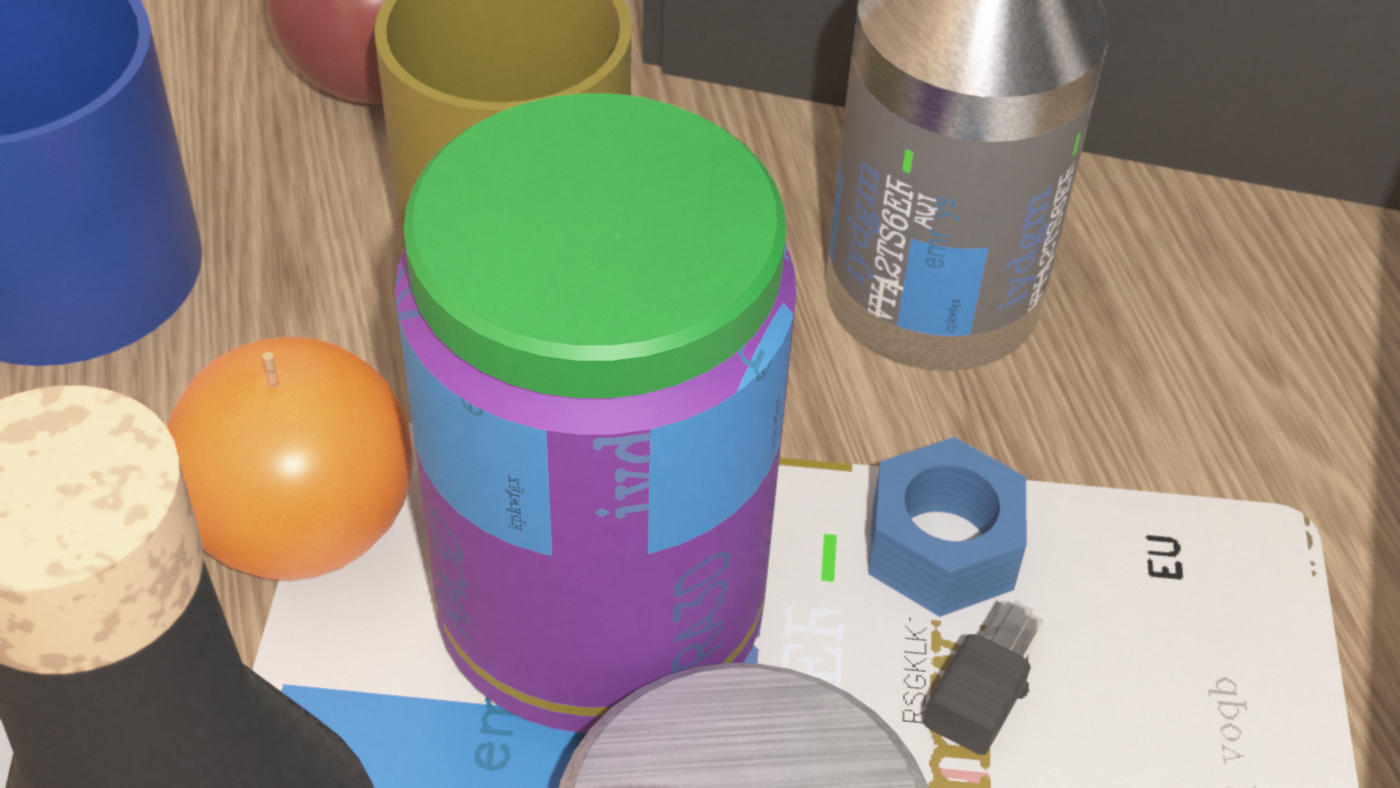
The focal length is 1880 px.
depth from camera for the nut located at (964, 496)
Report lengths in centimetres. 50 centimeters
depth from camera for the plug located at (984, 679)
Report lengths in centimetres. 46 centimeters
How far does the camera sit from the jar located at (595, 396)? Report lengths in centimetres. 36 centimeters
How far does the plug located at (984, 679) sit from the jar located at (595, 396)? Report lengths in centimetres. 15 centimeters
Estimate how far the point at (640, 231) lies from the nut located at (964, 496) in the physical scene. Report lengths in centimetres. 16 centimeters
